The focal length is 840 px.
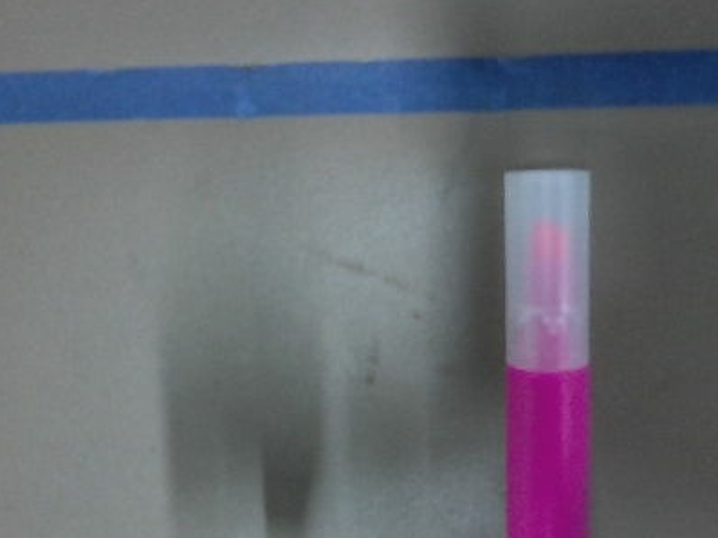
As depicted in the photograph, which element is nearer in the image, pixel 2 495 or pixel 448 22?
pixel 448 22

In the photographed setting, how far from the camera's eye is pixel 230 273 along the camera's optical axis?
0.167 meters

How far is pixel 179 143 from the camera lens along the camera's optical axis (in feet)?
0.544

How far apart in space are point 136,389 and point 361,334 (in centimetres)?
4.7

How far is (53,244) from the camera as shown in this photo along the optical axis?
171mm

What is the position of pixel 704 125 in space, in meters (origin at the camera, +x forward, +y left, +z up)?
(0.152, -0.064, 0.027)

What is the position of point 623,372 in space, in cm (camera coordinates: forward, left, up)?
(15.8, -5.1, -2.0)

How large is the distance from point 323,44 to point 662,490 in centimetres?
10.8

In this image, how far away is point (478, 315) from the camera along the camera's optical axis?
0.161 meters

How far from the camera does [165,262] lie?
0.168m

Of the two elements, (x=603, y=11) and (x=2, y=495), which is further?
(x=2, y=495)

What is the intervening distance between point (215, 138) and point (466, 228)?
2.03 inches

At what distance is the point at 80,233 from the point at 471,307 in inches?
3.09

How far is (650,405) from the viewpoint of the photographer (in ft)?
0.517

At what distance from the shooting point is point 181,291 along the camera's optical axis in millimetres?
169

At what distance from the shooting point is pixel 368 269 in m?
0.163

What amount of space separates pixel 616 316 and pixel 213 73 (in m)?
0.090

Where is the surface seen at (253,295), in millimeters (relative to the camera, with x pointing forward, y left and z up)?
(167, 21, -5)

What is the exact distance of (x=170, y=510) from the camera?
0.173 m

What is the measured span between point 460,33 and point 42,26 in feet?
0.266
